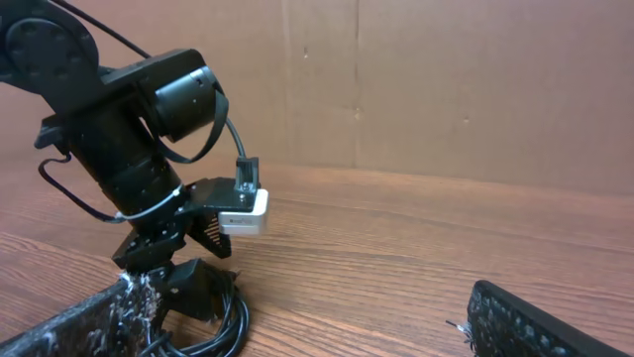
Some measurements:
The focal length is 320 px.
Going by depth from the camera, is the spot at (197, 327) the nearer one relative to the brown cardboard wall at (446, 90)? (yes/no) Yes
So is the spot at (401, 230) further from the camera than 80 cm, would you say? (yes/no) No
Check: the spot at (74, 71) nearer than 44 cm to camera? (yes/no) Yes
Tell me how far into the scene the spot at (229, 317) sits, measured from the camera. 29.8 cm
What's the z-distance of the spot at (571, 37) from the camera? 46.1 cm
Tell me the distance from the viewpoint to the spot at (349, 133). 63.6 cm
